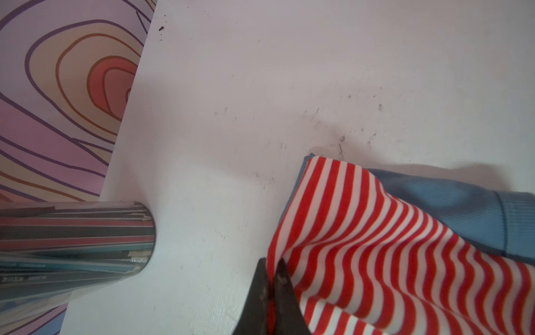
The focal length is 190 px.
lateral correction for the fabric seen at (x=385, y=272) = Right: 3.1 in
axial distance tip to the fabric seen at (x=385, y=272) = 0.8 in
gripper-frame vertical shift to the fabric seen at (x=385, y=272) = Down: 1.2 in
